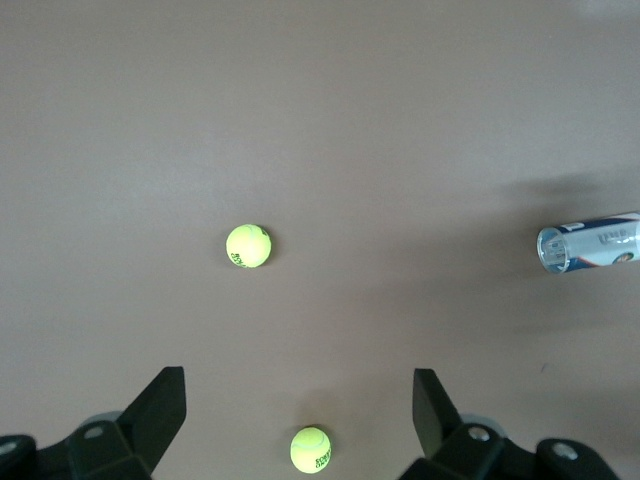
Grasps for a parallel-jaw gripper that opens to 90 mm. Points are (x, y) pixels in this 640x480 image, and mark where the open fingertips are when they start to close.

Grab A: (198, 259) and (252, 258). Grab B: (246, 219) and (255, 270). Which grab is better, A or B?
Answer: B

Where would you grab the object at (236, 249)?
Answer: [[235, 221], [264, 268]]

